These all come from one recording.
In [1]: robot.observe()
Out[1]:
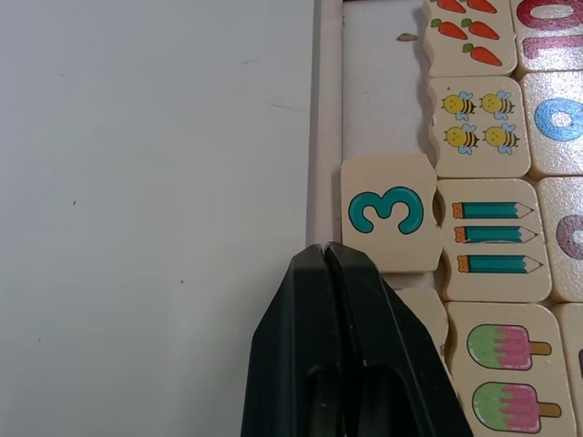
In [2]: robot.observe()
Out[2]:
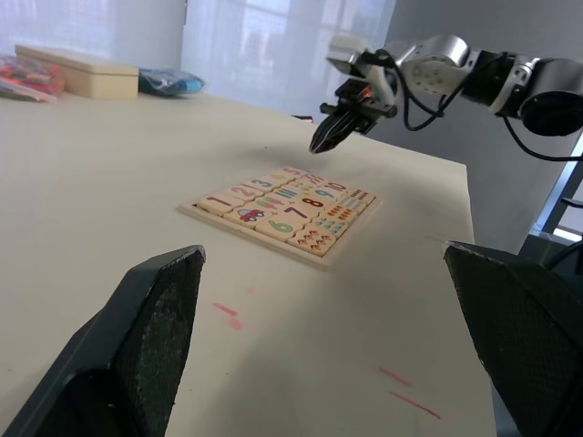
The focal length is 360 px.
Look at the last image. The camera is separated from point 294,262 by 24.1 centimeters.
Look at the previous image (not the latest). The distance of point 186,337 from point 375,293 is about 6.4 centimeters.
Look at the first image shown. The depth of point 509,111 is 11.2 centimeters.
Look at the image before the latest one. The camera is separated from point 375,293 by 7.2 centimeters.
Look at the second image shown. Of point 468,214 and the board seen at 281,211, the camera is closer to the board seen at 281,211.
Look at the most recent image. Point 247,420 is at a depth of 13.1 centimeters.
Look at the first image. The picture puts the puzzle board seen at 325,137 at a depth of 12.1 centimeters.
